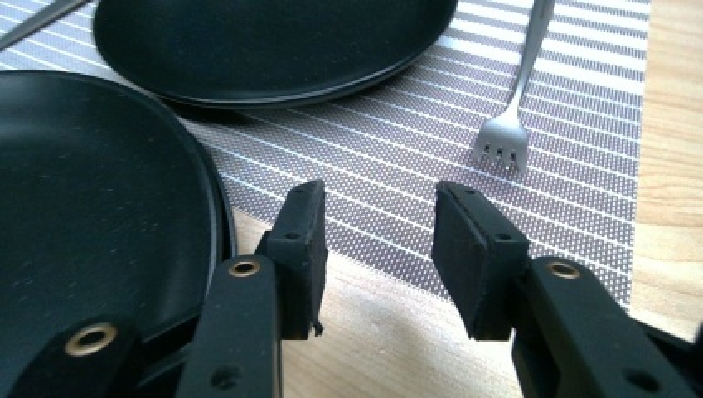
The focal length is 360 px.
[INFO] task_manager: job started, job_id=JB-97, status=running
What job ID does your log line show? JB-97
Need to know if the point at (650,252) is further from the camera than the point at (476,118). Nope
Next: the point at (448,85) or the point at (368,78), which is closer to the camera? I'd say the point at (368,78).
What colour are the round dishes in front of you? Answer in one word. Black
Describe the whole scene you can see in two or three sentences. I see a light wooden table with a striped, woven-looking placemat on it. Dark round dishes are at the left and top, a metal fork lies to the right, and part of another utensil shows at the top left. My two open gripper fingers reach in from the bottom.
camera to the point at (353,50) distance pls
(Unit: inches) 8.1 inches, roughly.
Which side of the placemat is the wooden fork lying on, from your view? The fork on the right side of the placemat is metal, not wooden.
